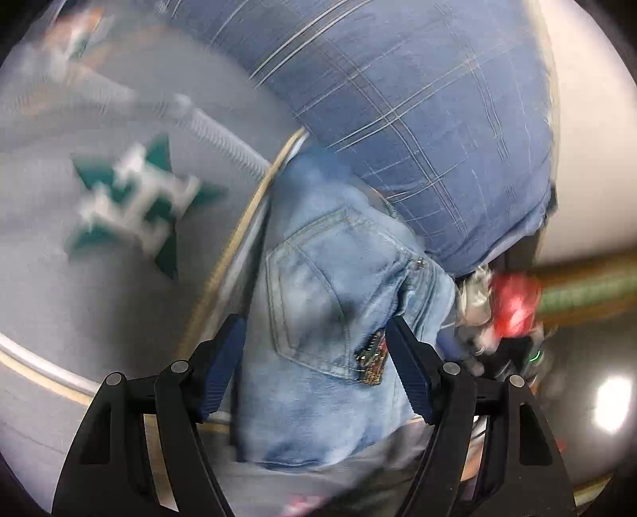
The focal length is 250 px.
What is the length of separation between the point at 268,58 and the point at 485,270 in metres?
0.886

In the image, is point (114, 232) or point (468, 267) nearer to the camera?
point (114, 232)

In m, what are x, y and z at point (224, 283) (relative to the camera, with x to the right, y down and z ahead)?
(-0.061, 0.016, 0.158)

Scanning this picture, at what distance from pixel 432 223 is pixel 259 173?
41.9cm

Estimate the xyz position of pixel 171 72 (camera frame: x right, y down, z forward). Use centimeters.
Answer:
(-12.9, -16.8, 14.3)

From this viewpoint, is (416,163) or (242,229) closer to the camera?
(242,229)

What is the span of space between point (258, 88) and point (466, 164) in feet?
1.198

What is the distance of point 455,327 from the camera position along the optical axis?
619 millimetres

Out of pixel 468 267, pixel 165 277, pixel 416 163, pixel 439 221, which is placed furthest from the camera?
pixel 468 267

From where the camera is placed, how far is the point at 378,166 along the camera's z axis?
0.369 m

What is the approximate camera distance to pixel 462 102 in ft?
0.858

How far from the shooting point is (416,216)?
467mm

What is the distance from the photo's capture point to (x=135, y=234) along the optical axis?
11.7 cm

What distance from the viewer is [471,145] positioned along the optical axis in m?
0.327

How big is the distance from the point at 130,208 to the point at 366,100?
0.292 metres

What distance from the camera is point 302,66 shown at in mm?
222

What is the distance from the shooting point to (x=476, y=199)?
0.438 metres
